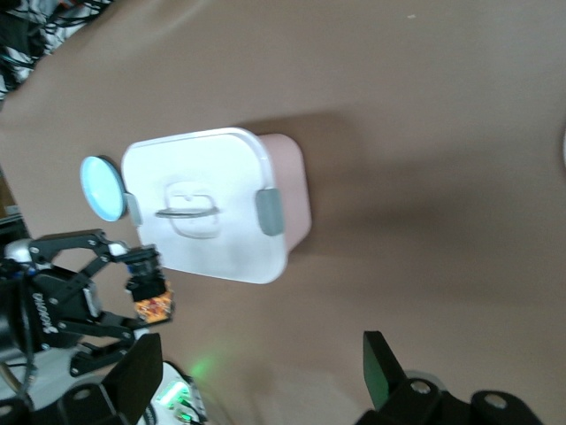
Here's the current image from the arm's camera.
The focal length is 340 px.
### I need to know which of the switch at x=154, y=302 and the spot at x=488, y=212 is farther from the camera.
I'd go with the spot at x=488, y=212.

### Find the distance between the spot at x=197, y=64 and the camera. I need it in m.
About 0.650 m.

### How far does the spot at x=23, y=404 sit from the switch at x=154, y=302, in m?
I'd say 0.248 m.

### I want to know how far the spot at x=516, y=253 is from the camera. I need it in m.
The camera is 0.461 m from the spot at x=516, y=253.

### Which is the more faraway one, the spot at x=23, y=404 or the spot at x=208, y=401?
That would be the spot at x=208, y=401.

